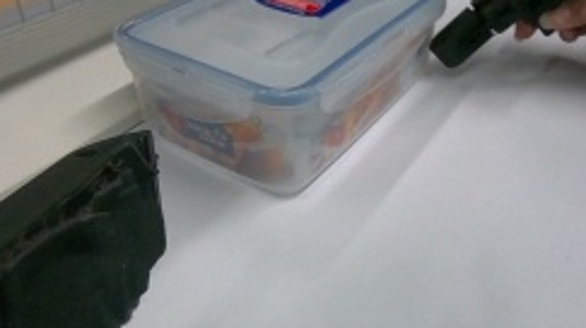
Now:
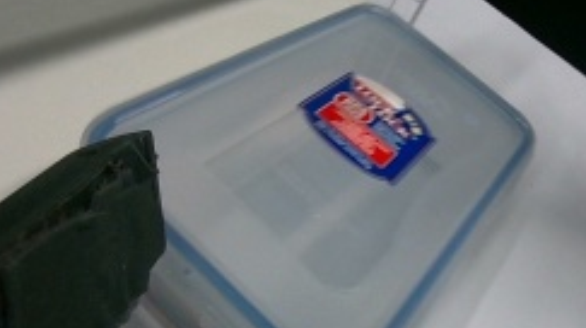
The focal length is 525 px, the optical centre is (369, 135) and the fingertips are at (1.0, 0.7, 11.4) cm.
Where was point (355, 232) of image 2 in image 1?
[297, 40]
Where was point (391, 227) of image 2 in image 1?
[324, 35]
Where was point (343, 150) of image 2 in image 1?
[285, 10]
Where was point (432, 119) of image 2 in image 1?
out of view
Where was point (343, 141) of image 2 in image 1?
[284, 6]
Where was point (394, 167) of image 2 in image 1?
[322, 11]
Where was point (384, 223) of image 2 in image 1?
[318, 34]
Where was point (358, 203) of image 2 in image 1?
[297, 29]
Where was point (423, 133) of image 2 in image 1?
out of view
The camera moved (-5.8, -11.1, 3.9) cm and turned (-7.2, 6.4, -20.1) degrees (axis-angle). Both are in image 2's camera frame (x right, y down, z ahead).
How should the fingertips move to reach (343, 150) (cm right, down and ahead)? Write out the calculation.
Match in image 1: (285, 10)
Lens distortion: small
With the camera's turn undone = (285, 10) rotated by (7.2, -6.4, 20.1) degrees = (283, -98)
Disparity in y = -98 - 150 = -248 px
Pixels from centre = -98 - 135 = -233 px
Depth = (focal length * move down - pixels from centre * move ahead) / disparity = (525 * (-11.1) - (-233) * 3.9) / (-248) = (-5827.5 - (-908.7)) / (-248) = -4918.8 / (-248) = 19.8 cm
Right of the camera = (x - centre x) * depth / focal length = (343 - 369) * 19.8 / 525 = -1.0 cm
Down from the camera = (y - centre y) * depth / focal length = (150 - 135) * 19.8 / 525 = 0.6 cm
From the fingertips = (right, down, depth) - fingertips = (-1.0, 0.6, 19.8) - (1.0, 0.7, 11.4) = (-2.0, -0.1, 8.4) cm
Would closing now pinch that exact spot? no
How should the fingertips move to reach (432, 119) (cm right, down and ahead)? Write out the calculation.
Match in image 1: out of view, so can't triangulate
Estimated depth ≈ 24.9 cm
Right of the camera = (x - centre x) * depth / focal length = (432 - 369) * 24.9 / 525 = 3.0 cm
Down from the camera = (y - centre y) * depth / focal length = (119 - 135) * 24.9 / 525 = -0.8 cm
From the fingertips = (right, down, depth) - fingertips = (3.0, -0.8, 24.9) - (1.0, 0.7, 11.4) = (2.0, -1.5, 13.5) cm
Would closing now pinch that exact spot? no
